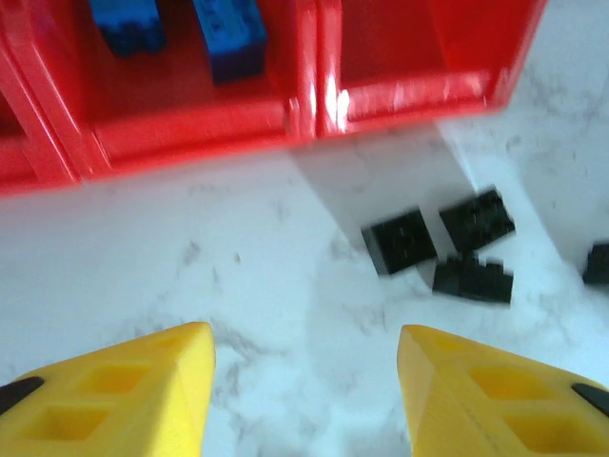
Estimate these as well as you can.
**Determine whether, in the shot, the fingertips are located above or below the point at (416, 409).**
above

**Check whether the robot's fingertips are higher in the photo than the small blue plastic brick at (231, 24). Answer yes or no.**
no

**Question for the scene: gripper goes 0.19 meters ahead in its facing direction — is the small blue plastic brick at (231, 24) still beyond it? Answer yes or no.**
no

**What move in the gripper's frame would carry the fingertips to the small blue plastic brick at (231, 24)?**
left by 0.040 meters / up by 0.070 meters / forward by 0.147 meters

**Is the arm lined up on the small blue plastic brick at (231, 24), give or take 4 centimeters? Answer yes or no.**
no

